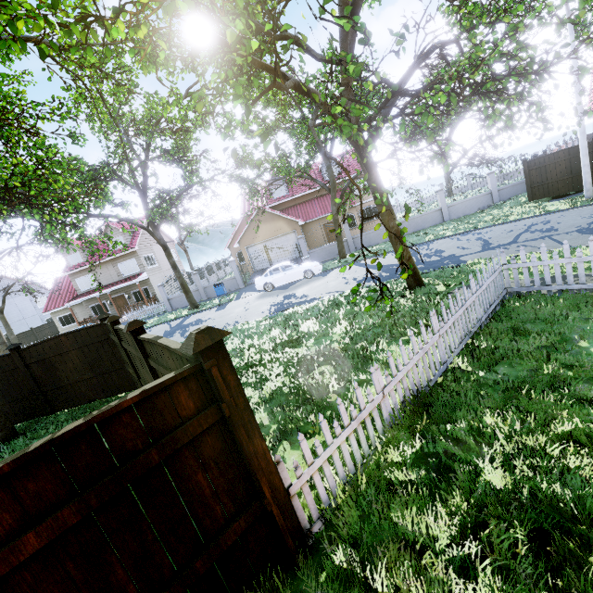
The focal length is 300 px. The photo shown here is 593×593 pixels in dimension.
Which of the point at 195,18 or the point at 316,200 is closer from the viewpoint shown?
the point at 195,18

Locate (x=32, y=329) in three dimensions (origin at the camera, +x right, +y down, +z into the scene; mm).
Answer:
(-30562, 3813, 34375)

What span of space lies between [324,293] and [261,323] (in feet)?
12.7

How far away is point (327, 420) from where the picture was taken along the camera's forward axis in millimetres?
4715

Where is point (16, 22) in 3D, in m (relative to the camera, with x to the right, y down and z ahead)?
(-2.81, -2.75, 2.97)

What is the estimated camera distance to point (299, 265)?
1939cm

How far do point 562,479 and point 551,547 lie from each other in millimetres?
605

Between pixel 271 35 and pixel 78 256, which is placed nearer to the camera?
pixel 271 35

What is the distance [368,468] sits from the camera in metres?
3.65

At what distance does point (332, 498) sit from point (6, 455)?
903 centimetres

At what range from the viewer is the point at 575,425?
127 inches

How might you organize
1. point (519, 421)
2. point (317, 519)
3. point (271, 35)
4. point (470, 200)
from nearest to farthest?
point (317, 519) → point (519, 421) → point (271, 35) → point (470, 200)

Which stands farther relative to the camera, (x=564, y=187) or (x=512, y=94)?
(x=564, y=187)

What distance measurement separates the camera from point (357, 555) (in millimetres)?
2855

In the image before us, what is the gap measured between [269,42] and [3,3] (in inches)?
278

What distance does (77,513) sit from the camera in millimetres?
1882

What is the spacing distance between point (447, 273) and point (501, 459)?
28.0ft

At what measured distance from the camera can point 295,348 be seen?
26.4 ft

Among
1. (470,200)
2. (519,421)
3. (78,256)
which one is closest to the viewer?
(519,421)

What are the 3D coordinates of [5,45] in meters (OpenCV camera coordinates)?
(-3.42, -2.95, 3.48)

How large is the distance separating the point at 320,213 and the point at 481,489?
2990 cm

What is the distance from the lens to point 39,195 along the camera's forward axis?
812 cm

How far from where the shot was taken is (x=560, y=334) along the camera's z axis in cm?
497
